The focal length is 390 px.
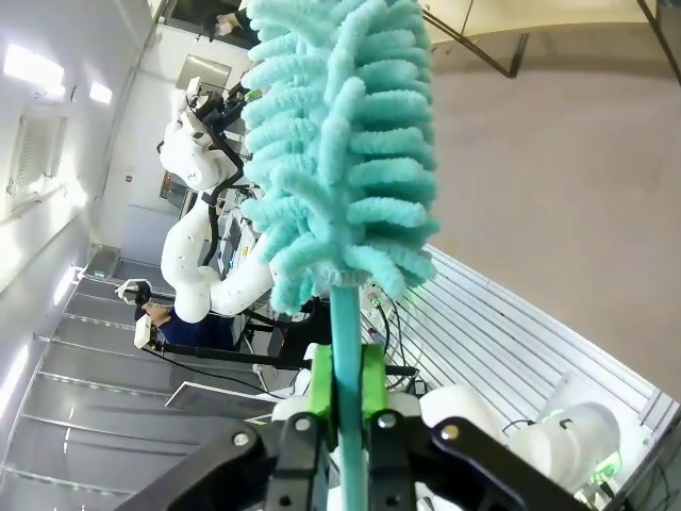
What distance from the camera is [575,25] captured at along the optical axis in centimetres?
39.9

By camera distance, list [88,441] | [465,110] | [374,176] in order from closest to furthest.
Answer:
[374,176], [465,110], [88,441]

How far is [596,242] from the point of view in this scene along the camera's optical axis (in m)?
0.504

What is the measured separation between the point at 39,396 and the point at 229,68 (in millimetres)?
5426

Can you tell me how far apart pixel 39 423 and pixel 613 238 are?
3911 mm

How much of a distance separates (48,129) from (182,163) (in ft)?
8.869

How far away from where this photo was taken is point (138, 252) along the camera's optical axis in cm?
577.0

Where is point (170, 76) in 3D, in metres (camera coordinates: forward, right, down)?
(5.225, -2.704, -2.976)

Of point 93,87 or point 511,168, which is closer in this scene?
point 511,168

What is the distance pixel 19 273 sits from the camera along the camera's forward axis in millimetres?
2635

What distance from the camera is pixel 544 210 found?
1.977ft

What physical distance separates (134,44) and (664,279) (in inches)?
240.86

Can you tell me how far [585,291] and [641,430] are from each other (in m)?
0.269

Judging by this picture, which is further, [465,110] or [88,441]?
[88,441]

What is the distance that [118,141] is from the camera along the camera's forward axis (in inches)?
203.75

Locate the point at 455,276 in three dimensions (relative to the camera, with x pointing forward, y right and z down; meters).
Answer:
(0.953, 0.293, 0.033)

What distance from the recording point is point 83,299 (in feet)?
13.743

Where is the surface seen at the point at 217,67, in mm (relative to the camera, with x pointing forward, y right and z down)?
(5518, -2010, -3191)

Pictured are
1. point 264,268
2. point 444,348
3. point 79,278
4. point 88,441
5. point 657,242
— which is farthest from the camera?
point 79,278

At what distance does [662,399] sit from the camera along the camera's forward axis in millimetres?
442

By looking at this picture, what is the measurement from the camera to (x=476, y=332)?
859 millimetres

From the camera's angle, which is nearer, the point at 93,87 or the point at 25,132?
the point at 25,132

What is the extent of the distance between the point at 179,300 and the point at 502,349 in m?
0.884
